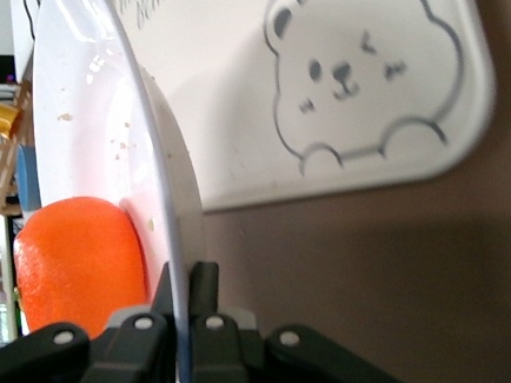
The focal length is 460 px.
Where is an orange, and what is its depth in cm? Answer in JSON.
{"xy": [77, 251], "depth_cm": 19.9}
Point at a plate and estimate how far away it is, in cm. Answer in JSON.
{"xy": [108, 143], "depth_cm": 25.4}
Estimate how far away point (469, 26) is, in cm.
16.1
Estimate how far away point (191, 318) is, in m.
0.124
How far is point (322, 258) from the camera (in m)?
0.237
